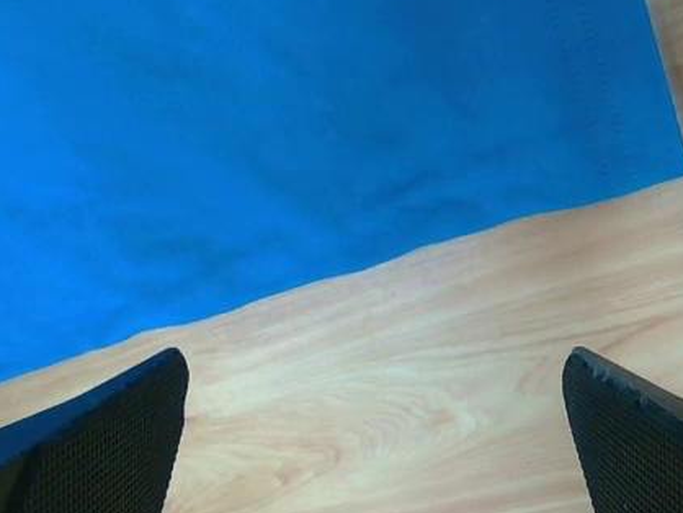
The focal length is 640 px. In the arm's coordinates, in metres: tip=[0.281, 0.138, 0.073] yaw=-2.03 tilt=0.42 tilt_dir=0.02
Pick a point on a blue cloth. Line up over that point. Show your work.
Blue cloth: at (154, 111)
Where the gripper would land: (417, 259)
Error right in the image ≈ -0.081 m
Error up in the image ≈ 0.045 m
Image right, in the arm's axes = (cos(yaw), sin(yaw)) = (cos(-2.03), sin(-2.03)) = (-0.443, -0.896)
Image up, in the arm's axes = (-sin(yaw), cos(yaw)) = (0.896, -0.443)
Move = error right * image right + error up * image up = -0.081 * (-0.443, -0.896) + 0.045 * (0.896, -0.443) = (0.076, 0.053) m
New position = tip + move = (0.281, 0.138) + (0.076, 0.053) = (0.357, 0.191) m
Distance to move = sqrt(0.076^2 + 0.053^2) = 0.093 m
Lined up already (within 0.02 m)? 0.093 >= 0.02, so no
